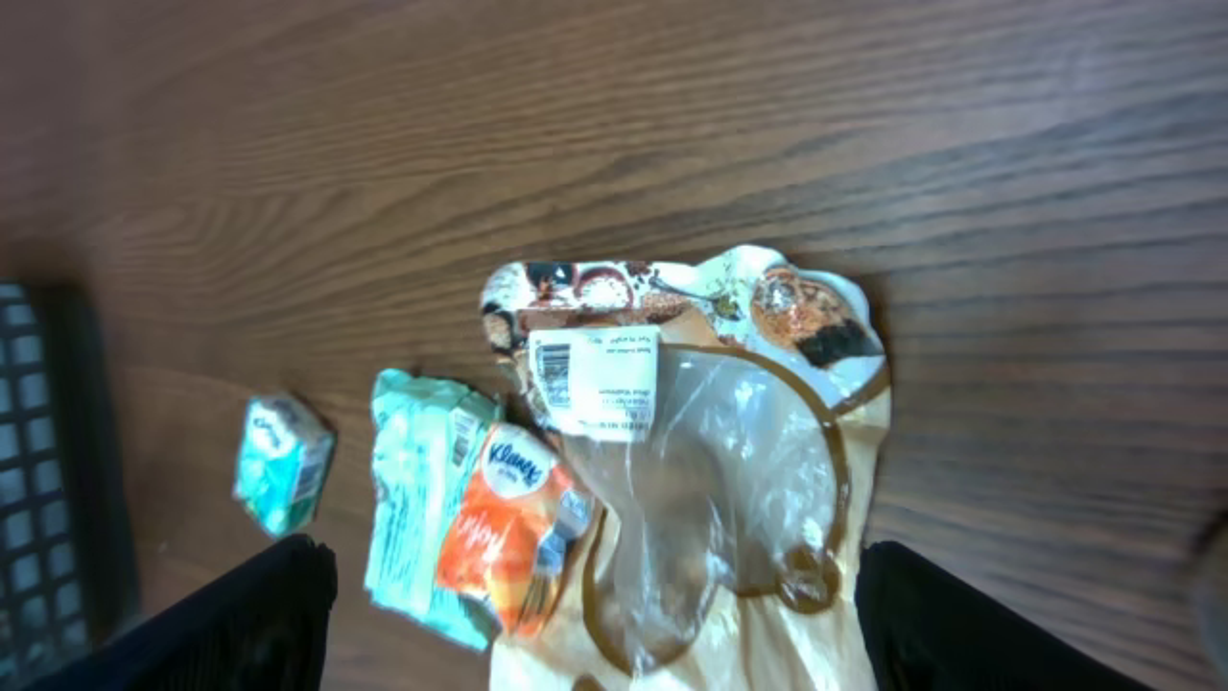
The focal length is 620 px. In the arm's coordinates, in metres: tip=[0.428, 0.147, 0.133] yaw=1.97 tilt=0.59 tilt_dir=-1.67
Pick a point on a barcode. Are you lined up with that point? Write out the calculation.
Barcode: at (551, 354)
Where the gripper would land: (813, 391)
Gap right in the picture ≈ -0.086 m
Gap up in the picture ≈ 0.009 m
Picture right, in the arm's axes = (cos(yaw), sin(yaw)) = (cos(1.97), sin(1.97)) = (-0.389, 0.921)
Picture up, in the arm's axes = (-sin(yaw), cos(yaw)) = (-0.921, -0.389)
Move = gap right · picture right + gap up · picture up = -0.086 · (-0.389, 0.921) + 0.009 · (-0.921, -0.389) = (0.025, -0.083) m
Goal = tip + move = (0.428, 0.147) + (0.025, -0.083) = (0.453, 0.064) m
Distance to move = √(0.025² + (-0.083)²) = 0.087 m
Lined up (within 0.02 m)? 0.087 ≥ 0.02, so no
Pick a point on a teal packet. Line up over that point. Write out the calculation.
Teal packet: at (432, 415)
Where the gripper would land: (813, 391)
Gap right in the picture ≈ -0.169 m
Gap up in the picture ≈ -0.031 m
Picture right, in the arm's axes = (cos(yaw), sin(yaw)) = (cos(1.97), sin(1.97)) = (-0.389, 0.921)
Picture up, in the arm's axes = (-sin(yaw), cos(yaw)) = (-0.921, -0.389)
Move = gap right · picture right + gap up · picture up = -0.169 · (-0.389, 0.921) + (-0.031) · (-0.921, -0.389) = (0.094, -0.144) m
Goal = tip + move = (0.428, 0.147) + (0.094, -0.144) = (0.522, 0.003) m
Distance to move = √(0.094² + (-0.144)²) = 0.172 m
Lined up already (within 0.02 m)? 0.172 ≥ 0.02, so no
